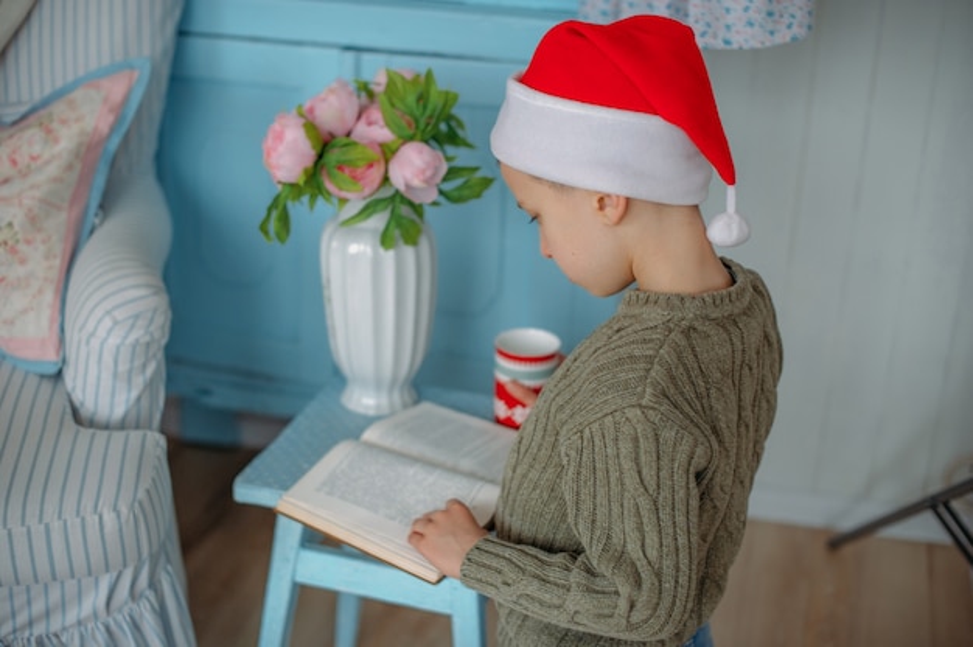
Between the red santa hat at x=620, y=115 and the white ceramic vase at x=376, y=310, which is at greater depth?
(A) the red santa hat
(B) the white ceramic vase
(B)
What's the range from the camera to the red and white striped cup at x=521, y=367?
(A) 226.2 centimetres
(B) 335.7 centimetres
(A)
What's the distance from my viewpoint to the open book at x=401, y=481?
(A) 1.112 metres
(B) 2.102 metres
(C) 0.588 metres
(B)
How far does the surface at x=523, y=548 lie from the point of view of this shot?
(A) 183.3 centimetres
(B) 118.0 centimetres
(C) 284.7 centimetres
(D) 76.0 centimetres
(A)
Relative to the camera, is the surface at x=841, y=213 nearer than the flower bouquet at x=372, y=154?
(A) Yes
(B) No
(B)
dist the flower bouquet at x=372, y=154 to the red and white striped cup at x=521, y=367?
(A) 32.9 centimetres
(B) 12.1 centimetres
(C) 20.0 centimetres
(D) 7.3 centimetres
(A)
